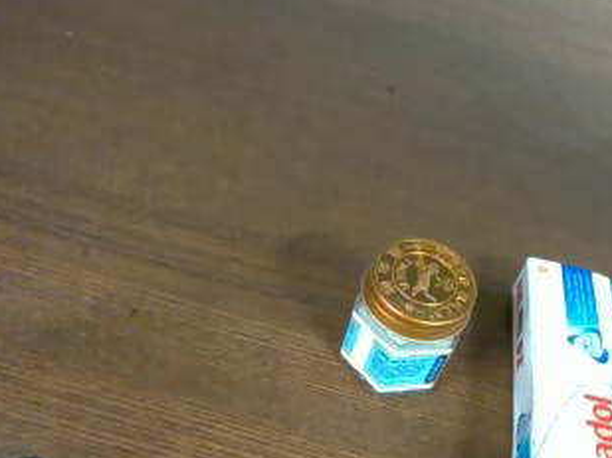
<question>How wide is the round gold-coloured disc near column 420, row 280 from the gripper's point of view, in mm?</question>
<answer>approx. 38 mm</answer>
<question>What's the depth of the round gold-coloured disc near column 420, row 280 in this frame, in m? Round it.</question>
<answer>approx. 0.22 m</answer>
